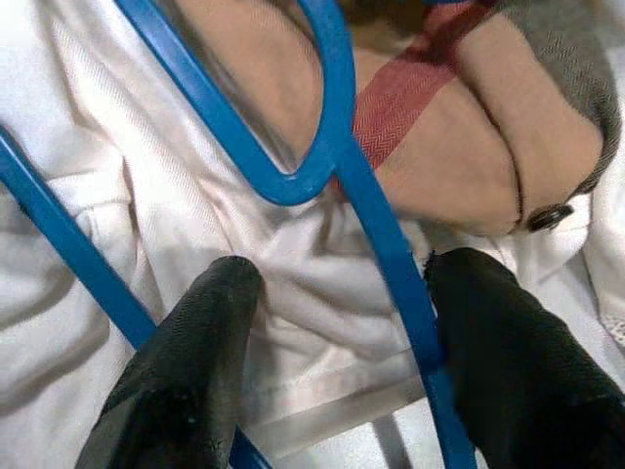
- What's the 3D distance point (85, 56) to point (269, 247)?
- Approx. 7.1 cm.
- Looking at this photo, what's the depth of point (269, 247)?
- Approx. 10.8 cm.
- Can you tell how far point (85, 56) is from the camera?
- Approx. 10.4 cm.
